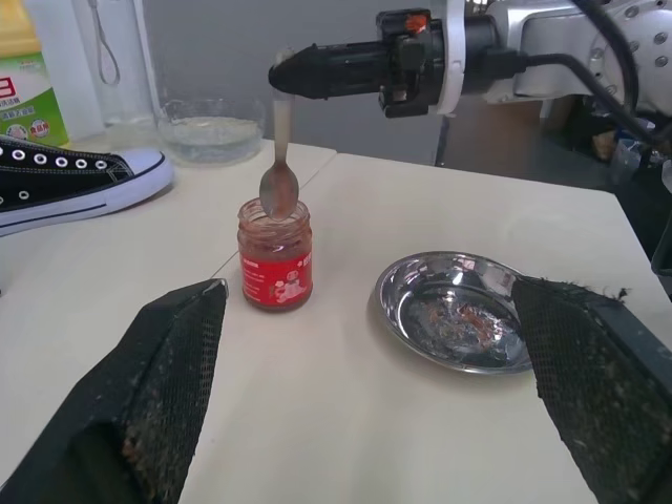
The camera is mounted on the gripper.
depth of the jam seen at [275, 272]:
30.3 cm
the spot at [438, 246] depth:
42.3 cm
closer to camera (the spot at [645, 365] vs the spot at [425, 384]):
The spot at [645, 365]
distance from camera to the spoon seen at [278, 179]:
28.2 cm
estimated depth of the spot at [372, 371]:
28.3 cm
the spot at [516, 223]-the spot at [19, 239] closer to camera:
The spot at [19, 239]
the spot at [584, 297] depth from viewpoint:
7.8 cm
